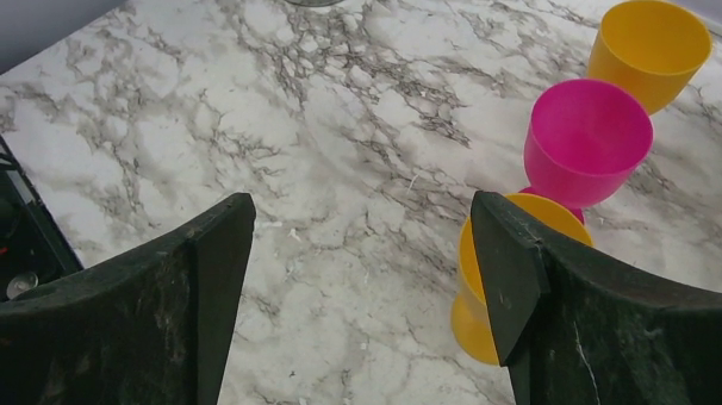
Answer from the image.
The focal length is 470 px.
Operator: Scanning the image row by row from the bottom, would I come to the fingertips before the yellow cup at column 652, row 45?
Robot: Yes.
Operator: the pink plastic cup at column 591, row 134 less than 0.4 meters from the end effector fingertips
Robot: Yes.
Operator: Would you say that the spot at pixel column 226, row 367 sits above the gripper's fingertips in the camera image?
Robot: No.
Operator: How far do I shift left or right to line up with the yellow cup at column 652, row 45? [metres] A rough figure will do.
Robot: 0.24 to the right
